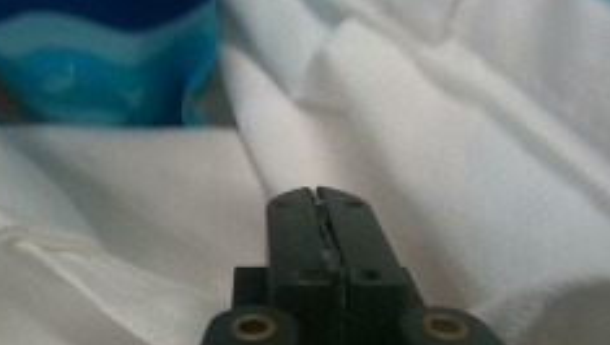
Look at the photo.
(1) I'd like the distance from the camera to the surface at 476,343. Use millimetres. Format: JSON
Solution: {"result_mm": 68}
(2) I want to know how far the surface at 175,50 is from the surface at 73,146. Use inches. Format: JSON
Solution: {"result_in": 1.6}
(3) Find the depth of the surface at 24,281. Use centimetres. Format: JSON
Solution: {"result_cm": 13.5}
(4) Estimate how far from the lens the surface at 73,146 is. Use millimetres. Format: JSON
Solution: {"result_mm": 155}
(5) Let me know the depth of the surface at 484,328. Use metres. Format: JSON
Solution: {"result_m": 0.071}
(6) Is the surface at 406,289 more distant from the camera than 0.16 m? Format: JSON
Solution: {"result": false}
